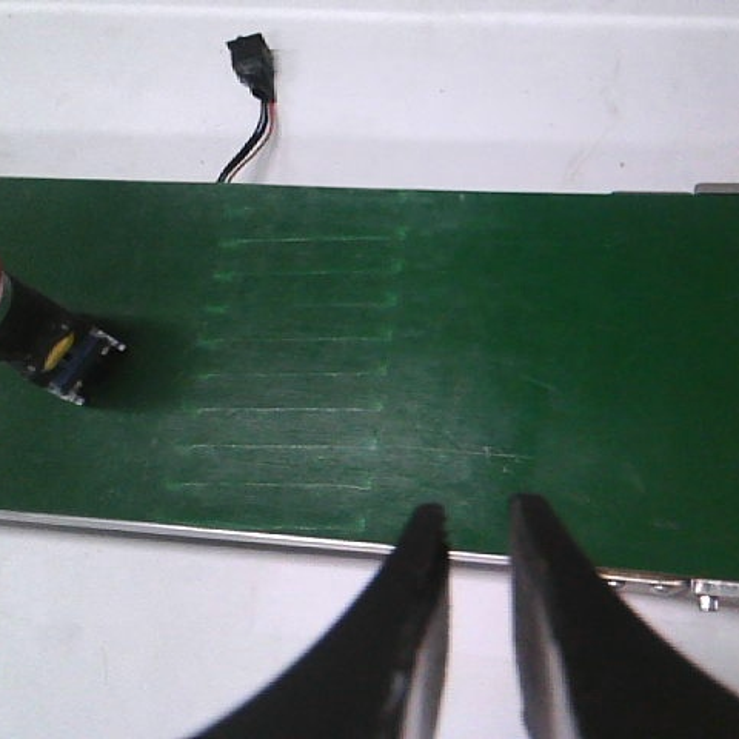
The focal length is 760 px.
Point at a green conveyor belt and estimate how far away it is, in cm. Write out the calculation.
Position in the image: (679, 365)
Edge pixels: (456, 546), (463, 192)
Span in pixels = sqrt((463 - 456)^2 + (546 - 192)^2) = 354 px
Physical span ≈ 14.4 cm
Distance = focal length * physical span / span in pixels = 760 * 14.4 / 354 = 30.9 cm
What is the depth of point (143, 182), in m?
0.339
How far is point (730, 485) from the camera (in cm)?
26.7
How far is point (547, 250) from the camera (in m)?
0.305
